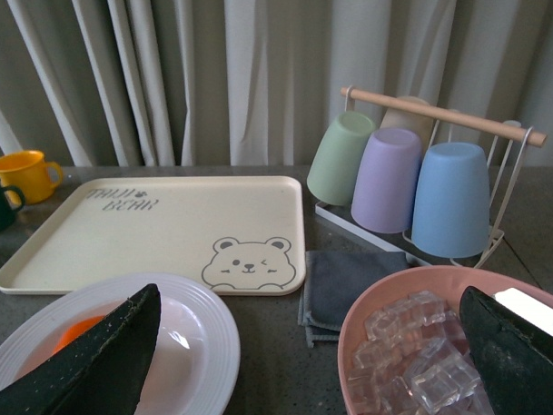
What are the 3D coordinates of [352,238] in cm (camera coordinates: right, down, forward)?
(10.5, 4.3, 49.8)

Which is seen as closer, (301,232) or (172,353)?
(172,353)

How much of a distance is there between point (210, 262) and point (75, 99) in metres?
0.430

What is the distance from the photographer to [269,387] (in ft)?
1.042

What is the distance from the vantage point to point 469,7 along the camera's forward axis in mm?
532

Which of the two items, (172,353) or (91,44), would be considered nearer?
(172,353)

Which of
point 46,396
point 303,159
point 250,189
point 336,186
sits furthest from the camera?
point 303,159

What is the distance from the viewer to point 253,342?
0.359 m

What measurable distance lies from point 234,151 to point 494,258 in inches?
17.93

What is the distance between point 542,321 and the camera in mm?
267

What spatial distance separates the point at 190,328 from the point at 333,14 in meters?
0.494

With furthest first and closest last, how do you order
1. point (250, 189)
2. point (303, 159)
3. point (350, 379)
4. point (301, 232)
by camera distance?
point (303, 159)
point (250, 189)
point (301, 232)
point (350, 379)

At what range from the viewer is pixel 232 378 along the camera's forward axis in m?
0.295

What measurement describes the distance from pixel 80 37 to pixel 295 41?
0.358 m

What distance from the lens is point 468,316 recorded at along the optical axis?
3.75 inches

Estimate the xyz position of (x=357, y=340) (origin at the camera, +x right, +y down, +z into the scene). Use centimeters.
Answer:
(6.4, 10.7, 28.5)

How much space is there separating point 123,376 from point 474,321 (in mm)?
87

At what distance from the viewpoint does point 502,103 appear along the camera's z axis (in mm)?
623

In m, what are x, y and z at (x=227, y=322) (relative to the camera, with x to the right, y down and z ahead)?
(-0.047, 0.110, 0.343)

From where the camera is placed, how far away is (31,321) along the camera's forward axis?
1.148 ft

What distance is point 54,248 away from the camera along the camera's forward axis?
1.634ft

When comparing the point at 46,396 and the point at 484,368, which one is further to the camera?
the point at 484,368

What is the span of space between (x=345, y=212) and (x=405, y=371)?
0.277 m
